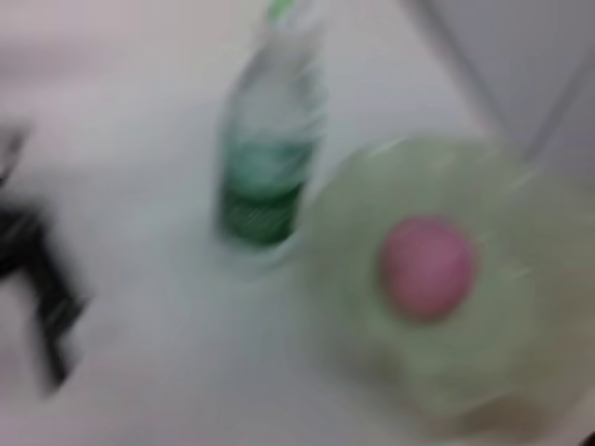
distance camera the surface at (181, 342)
I need it in millimeters. Reply in plain English. That's 359 mm.
Camera-to-surface at (236, 262) range in millimeters? Reply in plain English. 391 mm, roughly.
Nearer to camera: the surface at (531, 130), or the surface at (523, 319)? Reply in plain English. It's the surface at (523, 319).
Based on this photo, what's the distance between the surface at (531, 130) and the surface at (523, 319) in millimeters? Reply in plain English. The distance is about 184 mm.
Is the surface at (178, 268) less than 650 mm away from where the picture was taken? Yes.
